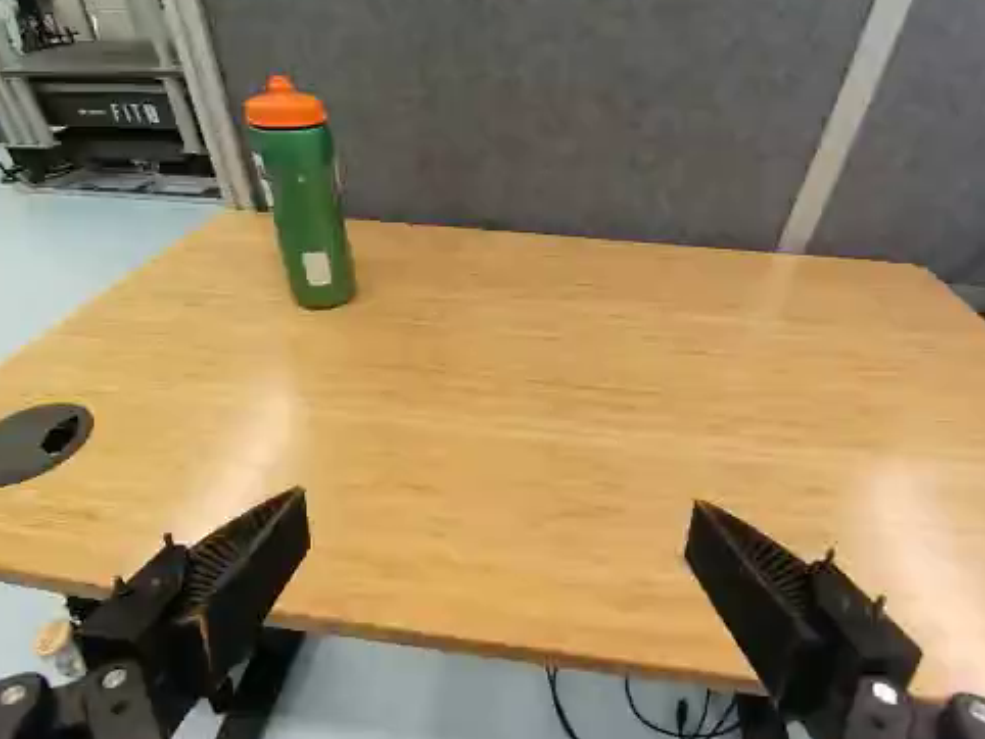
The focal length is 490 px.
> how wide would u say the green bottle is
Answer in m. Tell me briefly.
Maybe 0.072 m.
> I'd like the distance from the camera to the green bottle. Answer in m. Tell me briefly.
Roughly 0.439 m.
